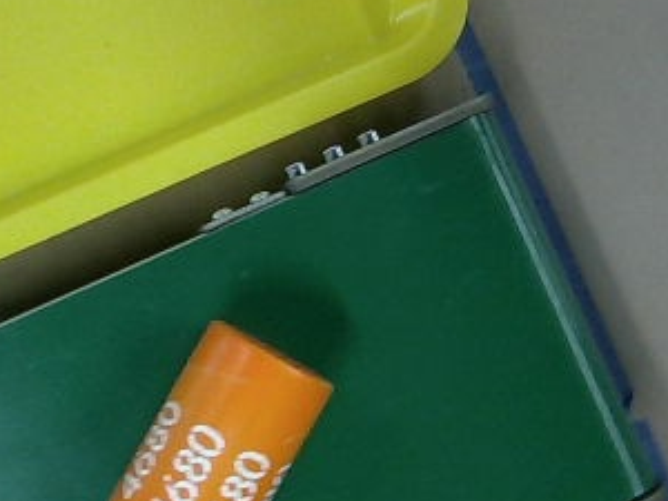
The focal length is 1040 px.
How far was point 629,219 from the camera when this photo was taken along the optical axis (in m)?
0.457

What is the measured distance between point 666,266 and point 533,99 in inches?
3.57

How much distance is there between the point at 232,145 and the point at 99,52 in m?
0.073

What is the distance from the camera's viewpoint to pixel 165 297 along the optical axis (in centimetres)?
35.9

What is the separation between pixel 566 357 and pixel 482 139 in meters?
0.083

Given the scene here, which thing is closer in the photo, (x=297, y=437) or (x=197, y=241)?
(x=297, y=437)

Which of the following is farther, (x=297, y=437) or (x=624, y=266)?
(x=624, y=266)

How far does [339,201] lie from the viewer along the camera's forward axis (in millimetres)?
369

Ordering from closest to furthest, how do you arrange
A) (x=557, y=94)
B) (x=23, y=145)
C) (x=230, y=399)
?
(x=230, y=399) < (x=23, y=145) < (x=557, y=94)

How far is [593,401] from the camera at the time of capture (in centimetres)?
38.4

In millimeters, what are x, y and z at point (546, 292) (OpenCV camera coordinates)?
(75, 15, 382)

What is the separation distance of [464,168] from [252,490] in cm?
13.6

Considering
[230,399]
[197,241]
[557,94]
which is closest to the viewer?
[230,399]

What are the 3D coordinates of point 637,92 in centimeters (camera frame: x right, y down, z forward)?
(12.6, -6.6, 45.8)

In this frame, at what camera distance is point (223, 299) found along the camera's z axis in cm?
36.3

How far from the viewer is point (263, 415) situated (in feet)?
1.069

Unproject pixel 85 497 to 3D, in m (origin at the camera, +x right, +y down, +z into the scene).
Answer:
(-0.087, 0.087, 0.355)

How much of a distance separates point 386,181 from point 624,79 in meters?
0.142

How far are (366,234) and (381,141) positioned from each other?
0.033 m

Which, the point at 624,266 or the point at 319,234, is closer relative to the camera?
the point at 319,234

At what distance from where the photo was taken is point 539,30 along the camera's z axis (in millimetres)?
452

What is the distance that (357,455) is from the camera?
37.0 cm

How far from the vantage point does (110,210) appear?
0.397 metres
